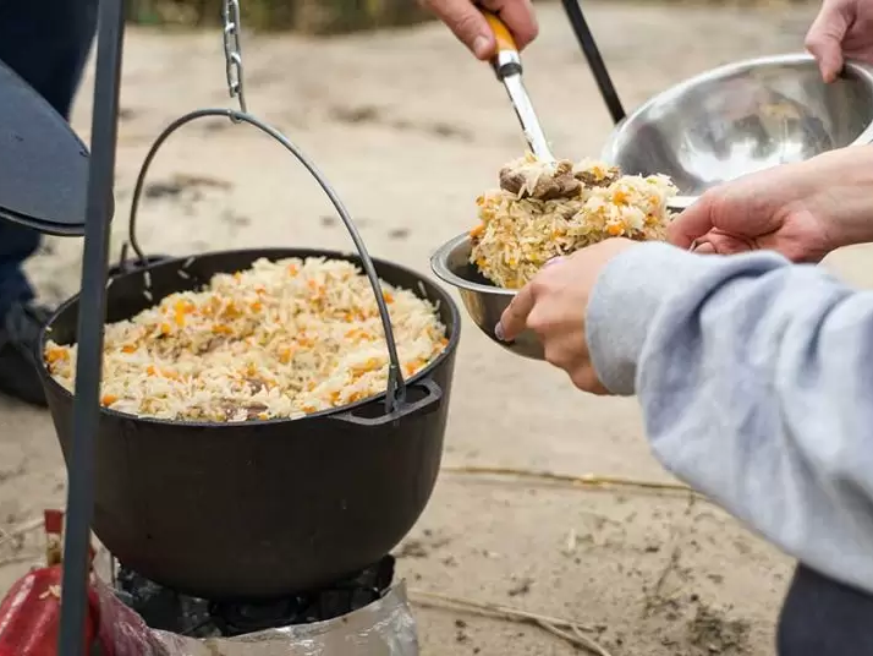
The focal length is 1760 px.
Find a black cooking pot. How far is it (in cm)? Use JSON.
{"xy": [257, 466], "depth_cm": 119.8}
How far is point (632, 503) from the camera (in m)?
1.674
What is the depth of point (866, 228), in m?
1.235
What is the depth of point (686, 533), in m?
1.623
